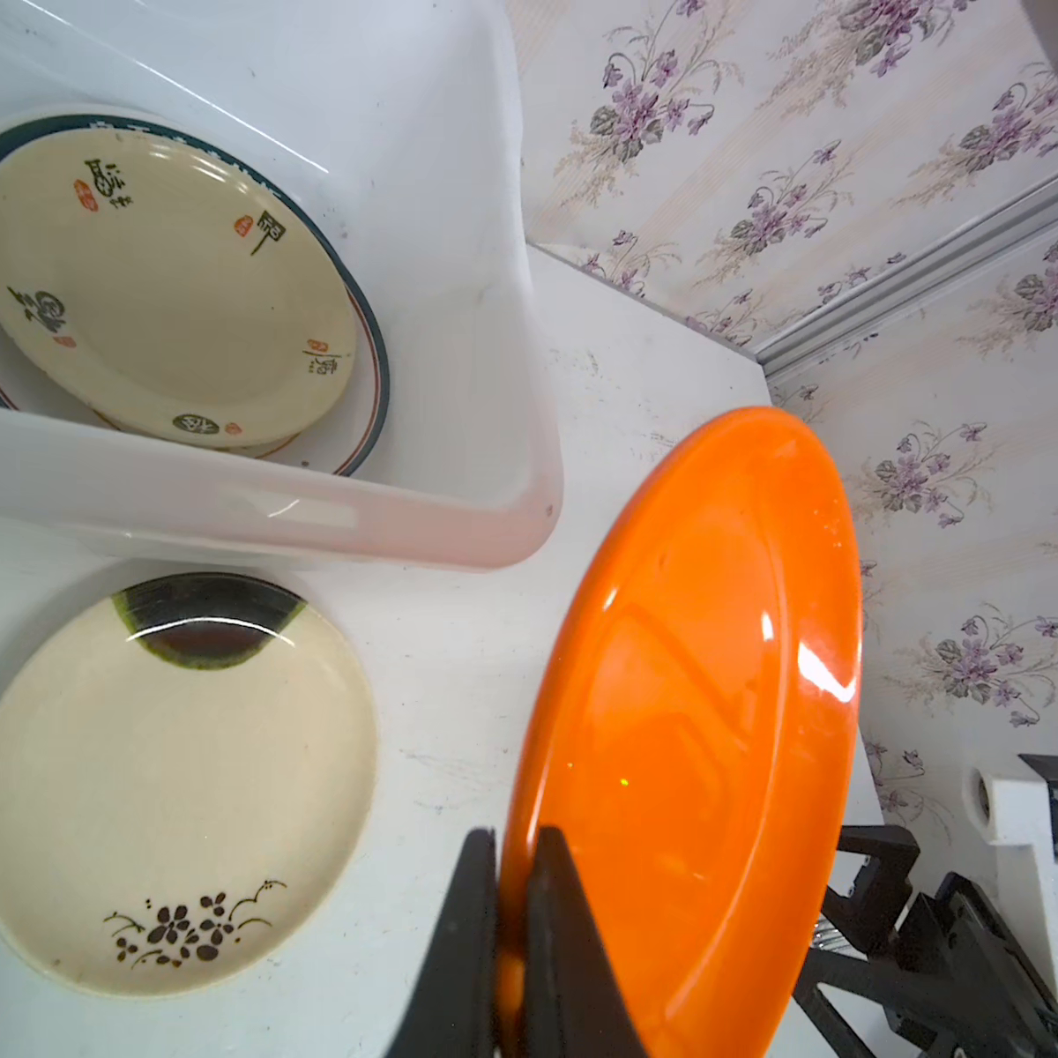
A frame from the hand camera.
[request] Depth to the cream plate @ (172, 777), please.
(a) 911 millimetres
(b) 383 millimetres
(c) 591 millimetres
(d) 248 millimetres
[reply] (d)
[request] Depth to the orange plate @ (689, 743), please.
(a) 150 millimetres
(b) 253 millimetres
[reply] (a)
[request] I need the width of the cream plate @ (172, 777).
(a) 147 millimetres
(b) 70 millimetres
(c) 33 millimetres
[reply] (a)
